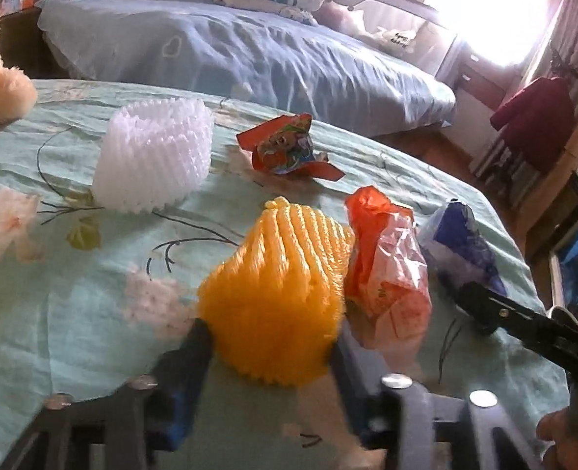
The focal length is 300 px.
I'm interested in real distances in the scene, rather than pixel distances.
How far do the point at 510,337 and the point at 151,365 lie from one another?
265 mm

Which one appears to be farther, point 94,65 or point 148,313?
point 94,65

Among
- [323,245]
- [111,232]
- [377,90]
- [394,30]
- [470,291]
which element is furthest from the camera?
[394,30]

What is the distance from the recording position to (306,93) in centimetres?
49.2

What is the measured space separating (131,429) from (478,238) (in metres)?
0.226

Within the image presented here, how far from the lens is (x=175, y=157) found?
0.155 meters

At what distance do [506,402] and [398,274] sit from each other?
144mm

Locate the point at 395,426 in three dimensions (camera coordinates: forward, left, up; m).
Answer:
(0.060, -0.027, -0.046)

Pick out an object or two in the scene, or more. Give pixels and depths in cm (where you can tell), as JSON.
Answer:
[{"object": "blue wrapper", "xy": [456, 245], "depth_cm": 19.0}, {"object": "green flowered cloth", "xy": [68, 304], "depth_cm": 11.6}, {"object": "blue cover", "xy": [241, 54], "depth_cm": 38.8}, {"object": "white foam net", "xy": [154, 156]}, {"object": "red snack wrapper", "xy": [284, 147], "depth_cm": 22.8}, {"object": "orange foam net", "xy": [279, 284]}]

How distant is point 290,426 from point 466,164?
2590 millimetres

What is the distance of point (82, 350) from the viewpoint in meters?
0.105

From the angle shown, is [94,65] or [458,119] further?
[458,119]

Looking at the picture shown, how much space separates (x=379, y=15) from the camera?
1635 mm

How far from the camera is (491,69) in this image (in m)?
1.787

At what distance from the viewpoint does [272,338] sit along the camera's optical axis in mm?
101

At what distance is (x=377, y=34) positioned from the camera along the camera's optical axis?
66.28 inches

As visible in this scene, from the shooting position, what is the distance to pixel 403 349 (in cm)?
13.4

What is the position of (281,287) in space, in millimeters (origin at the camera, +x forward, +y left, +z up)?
(101, 2, -18)
